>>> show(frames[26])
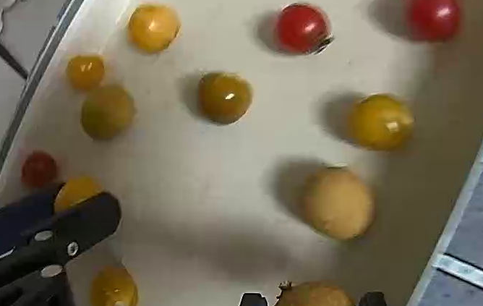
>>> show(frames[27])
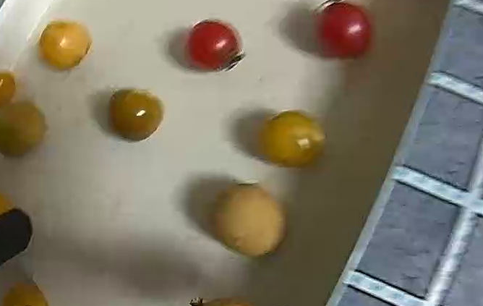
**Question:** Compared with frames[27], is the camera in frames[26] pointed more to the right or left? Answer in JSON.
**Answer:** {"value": "left"}

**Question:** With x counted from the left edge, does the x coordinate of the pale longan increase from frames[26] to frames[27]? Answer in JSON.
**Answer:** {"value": "no"}

